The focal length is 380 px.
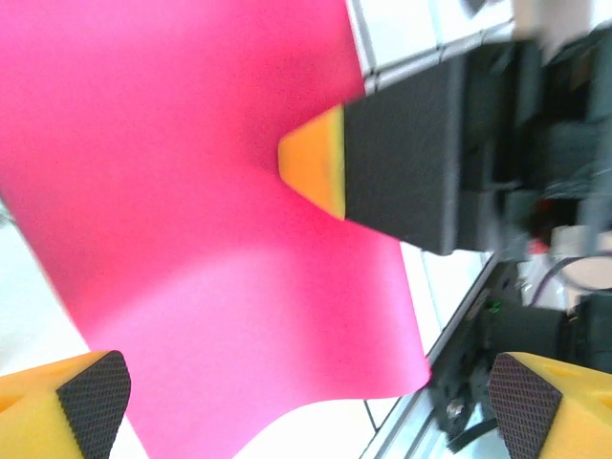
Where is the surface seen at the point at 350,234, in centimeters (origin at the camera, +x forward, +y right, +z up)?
(17.3, 2.1, -0.1)

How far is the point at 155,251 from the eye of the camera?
0.138 metres

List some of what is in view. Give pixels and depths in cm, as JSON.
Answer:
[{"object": "paper", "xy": [191, 191], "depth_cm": 14.8}]

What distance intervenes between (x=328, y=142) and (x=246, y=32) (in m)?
0.079

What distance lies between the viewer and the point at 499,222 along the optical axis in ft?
0.389

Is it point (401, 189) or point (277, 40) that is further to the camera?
point (277, 40)

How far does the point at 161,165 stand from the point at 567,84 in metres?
0.131

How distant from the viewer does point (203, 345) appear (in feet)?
0.498

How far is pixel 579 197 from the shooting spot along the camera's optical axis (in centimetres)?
9.9

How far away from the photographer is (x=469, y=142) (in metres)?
0.113

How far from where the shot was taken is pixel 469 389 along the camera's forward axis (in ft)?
1.018

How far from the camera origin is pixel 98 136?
0.124 meters

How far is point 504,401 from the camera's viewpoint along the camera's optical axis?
0.088 m

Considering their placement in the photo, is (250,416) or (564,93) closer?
(564,93)

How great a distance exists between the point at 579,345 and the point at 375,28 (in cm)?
25.9

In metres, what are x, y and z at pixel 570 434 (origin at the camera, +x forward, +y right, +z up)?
(0.067, 0.047, -0.036)

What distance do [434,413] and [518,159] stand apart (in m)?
0.240

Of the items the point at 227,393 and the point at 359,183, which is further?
the point at 227,393
